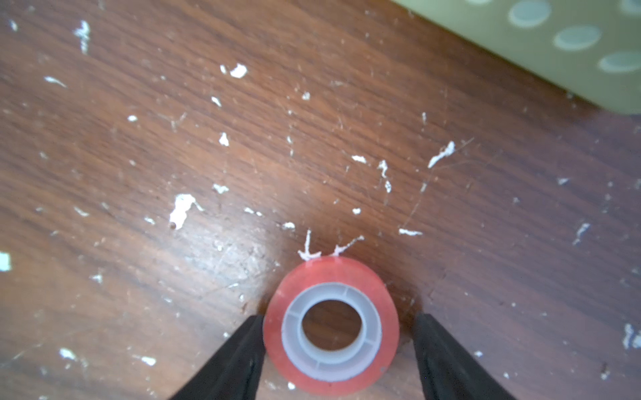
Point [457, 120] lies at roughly 3.5 inches from the camera.
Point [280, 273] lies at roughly 3.7 inches from the camera.
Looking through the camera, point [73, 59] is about 3.4 inches away.
